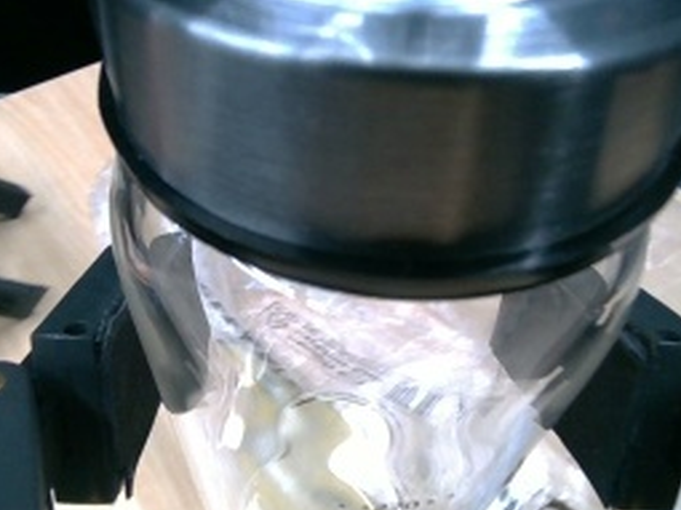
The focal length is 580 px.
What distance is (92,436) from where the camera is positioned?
0.073 m

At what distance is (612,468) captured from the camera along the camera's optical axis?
8.1cm

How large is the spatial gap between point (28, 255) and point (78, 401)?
13.70 inches

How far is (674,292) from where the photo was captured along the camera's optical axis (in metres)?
0.255

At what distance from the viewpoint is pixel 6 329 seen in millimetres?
330

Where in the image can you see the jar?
(396, 180)

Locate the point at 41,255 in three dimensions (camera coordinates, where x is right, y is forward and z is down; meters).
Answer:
(-0.199, 0.371, 0.000)

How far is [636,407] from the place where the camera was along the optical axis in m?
0.076

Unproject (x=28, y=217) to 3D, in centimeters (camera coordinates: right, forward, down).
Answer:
(-22.0, 39.1, -2.6)

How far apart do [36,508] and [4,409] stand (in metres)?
0.015

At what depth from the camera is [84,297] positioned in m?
0.077

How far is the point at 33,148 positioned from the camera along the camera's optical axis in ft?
1.445

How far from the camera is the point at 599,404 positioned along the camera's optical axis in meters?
0.083
